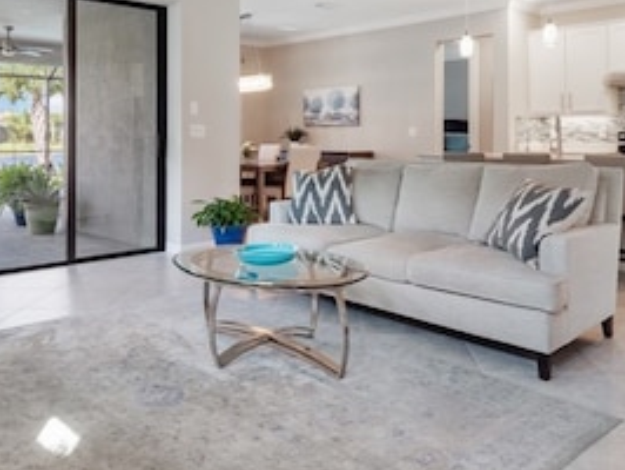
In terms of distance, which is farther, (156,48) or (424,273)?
(156,48)

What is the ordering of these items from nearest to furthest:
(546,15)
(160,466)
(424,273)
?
(160,466) < (424,273) < (546,15)

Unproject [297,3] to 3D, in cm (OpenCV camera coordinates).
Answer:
(-18, -287, 736)

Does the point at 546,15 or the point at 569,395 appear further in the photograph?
the point at 546,15

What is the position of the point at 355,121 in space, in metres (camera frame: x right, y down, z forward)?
(0.65, -1.73, 9.05)

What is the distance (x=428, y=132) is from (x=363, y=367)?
5694mm

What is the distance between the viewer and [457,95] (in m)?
8.05

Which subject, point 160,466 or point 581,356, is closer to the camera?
point 160,466

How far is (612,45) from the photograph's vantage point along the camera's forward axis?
259 inches

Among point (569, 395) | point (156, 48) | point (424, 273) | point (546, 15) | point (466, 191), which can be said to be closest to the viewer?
point (569, 395)

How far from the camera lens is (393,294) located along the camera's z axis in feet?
11.2

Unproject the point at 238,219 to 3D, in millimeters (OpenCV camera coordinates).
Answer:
(-546, -152, 4766)

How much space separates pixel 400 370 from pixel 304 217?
161 centimetres

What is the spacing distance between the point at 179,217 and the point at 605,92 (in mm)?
4809

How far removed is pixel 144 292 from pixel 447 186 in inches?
84.6

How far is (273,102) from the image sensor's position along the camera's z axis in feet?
34.4

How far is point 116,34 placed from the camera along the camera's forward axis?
545cm

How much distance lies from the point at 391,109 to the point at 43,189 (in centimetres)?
487

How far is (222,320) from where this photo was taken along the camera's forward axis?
3664 millimetres

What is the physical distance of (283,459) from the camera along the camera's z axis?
87.3 inches

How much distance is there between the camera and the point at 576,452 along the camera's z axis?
225 centimetres

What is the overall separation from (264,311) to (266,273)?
1.02 m

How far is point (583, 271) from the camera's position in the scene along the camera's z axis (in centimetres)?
301
